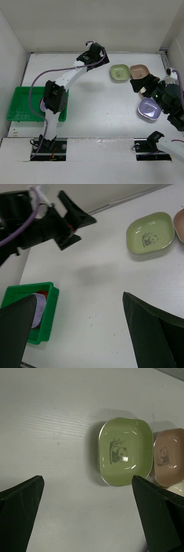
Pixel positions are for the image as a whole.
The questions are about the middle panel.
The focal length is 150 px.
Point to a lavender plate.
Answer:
(38, 308)

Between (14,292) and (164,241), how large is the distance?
30.18 inches

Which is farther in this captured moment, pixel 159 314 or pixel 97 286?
pixel 97 286

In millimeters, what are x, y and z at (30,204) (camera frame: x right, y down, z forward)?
(-124, -145, 301)

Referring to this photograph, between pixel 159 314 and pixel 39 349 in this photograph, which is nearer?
pixel 159 314

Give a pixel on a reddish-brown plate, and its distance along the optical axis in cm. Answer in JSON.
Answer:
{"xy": [44, 293], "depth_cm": 66.3}

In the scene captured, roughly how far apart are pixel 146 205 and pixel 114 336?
0.49 meters

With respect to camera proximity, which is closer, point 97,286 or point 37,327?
point 97,286

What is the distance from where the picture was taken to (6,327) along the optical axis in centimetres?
9.0

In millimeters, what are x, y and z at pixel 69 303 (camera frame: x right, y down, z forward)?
(-92, 111, 603)

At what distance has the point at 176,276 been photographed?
429mm

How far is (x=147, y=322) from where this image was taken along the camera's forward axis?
94mm

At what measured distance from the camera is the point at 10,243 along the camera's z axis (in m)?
0.29

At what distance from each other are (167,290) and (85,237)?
430 mm

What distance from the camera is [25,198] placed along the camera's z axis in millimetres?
289

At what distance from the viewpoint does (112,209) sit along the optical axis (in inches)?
26.82

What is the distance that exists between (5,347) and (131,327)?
3.64 inches

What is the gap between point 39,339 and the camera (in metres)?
0.54

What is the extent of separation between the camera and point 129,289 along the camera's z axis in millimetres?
489
